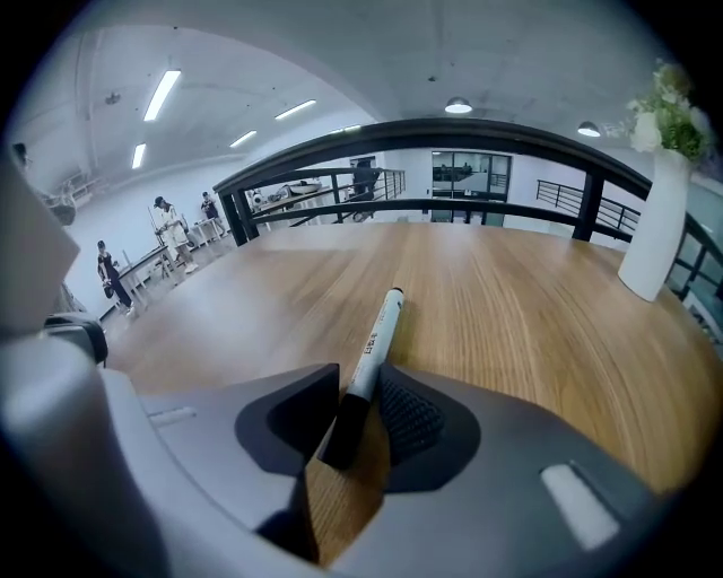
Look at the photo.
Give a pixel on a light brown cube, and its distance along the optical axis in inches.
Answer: I don't see any light brown cube in this image.
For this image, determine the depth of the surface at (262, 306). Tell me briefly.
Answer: Close to 7.5 inches.
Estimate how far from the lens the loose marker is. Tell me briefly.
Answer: It's 4.9 inches away.
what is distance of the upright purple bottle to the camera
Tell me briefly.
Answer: I can't find the upright purple bottle in this picture.
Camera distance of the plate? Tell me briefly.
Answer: This photo doesn't show any plate.
